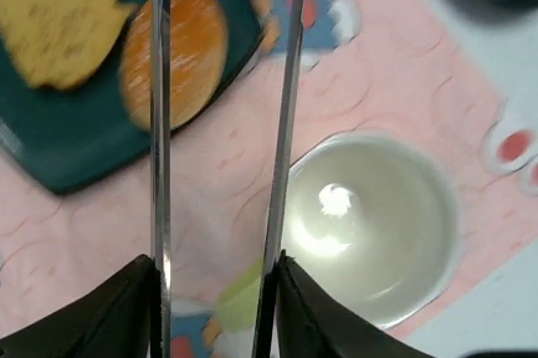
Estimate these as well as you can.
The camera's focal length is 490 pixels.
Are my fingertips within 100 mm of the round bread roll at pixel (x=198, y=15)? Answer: No
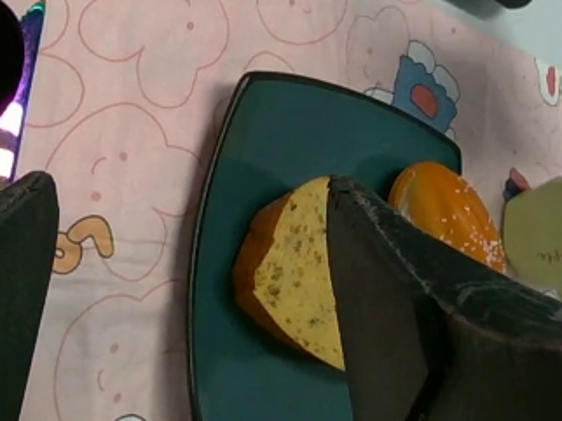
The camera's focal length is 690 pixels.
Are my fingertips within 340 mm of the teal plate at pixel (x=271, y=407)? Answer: Yes
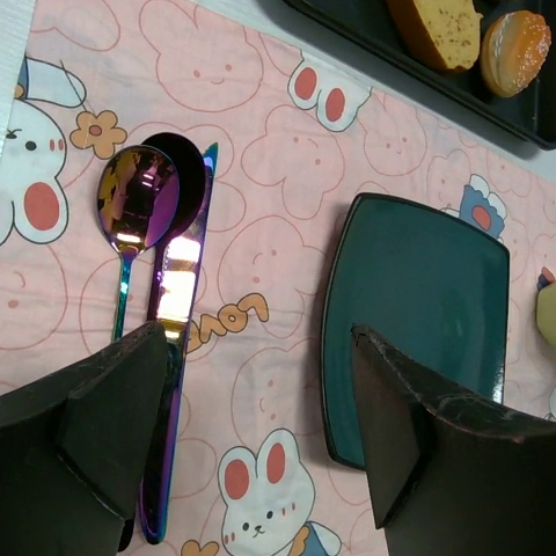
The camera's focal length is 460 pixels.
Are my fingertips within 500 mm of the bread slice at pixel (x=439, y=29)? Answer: Yes
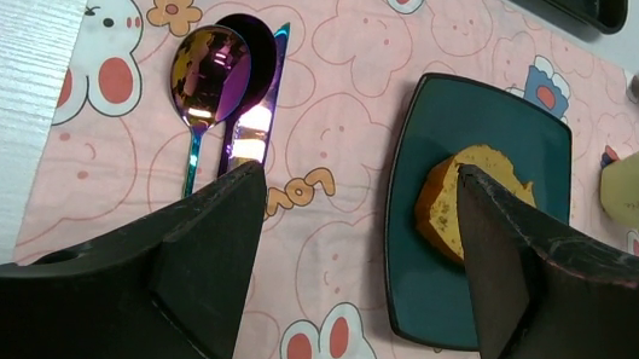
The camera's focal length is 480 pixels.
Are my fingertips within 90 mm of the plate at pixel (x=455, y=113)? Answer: No
